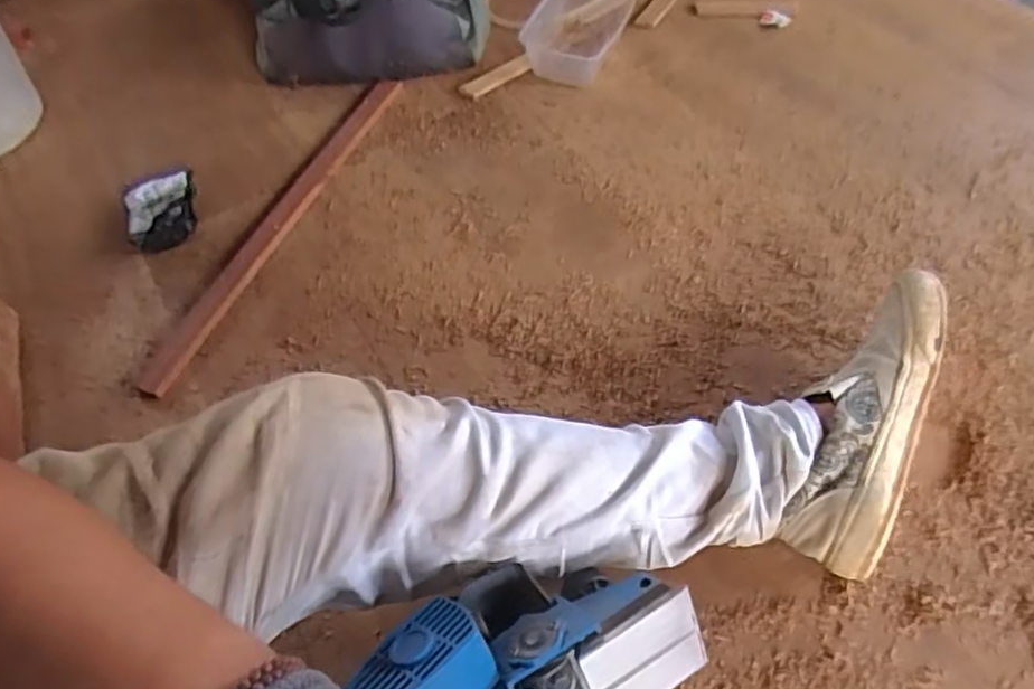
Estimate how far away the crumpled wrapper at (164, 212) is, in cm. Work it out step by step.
Edge pixels: (160, 175), (160, 254)
Actual span ≈ 9.7 cm
Apparent span = 254 − 175 = 79 px
Focal length ≈ 710 px
Depth = focal length × actual span / apparent span = 710 × 9.7 / 79 = 87.2 cm
